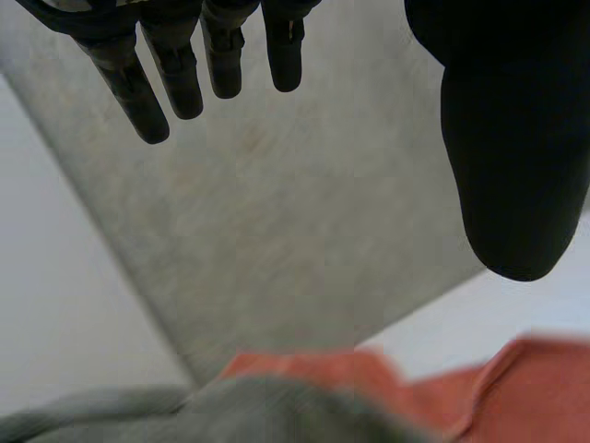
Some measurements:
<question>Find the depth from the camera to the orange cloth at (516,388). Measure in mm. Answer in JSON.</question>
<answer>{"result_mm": 342}</answer>
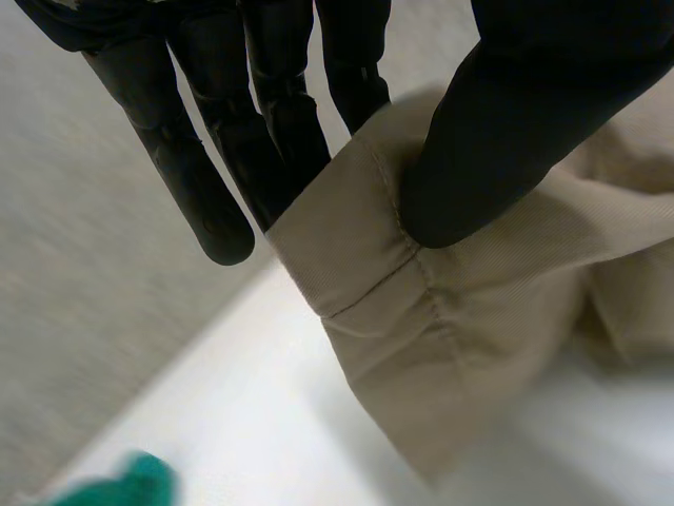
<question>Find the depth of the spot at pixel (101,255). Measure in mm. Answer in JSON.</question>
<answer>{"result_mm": 542}</answer>
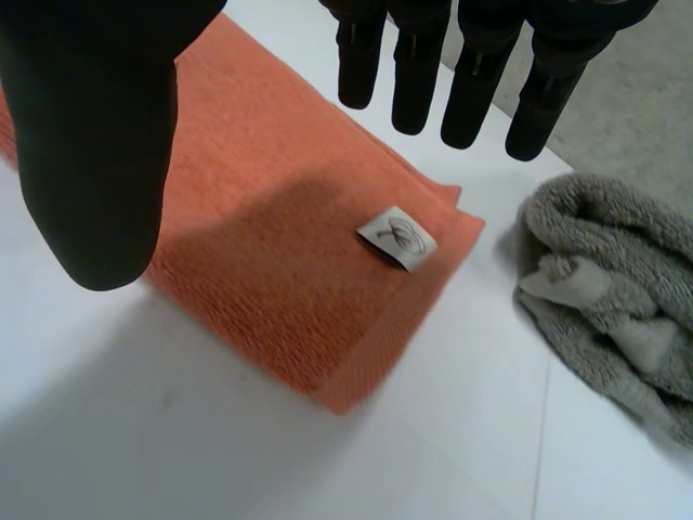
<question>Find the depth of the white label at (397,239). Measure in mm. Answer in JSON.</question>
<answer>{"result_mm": 241}</answer>
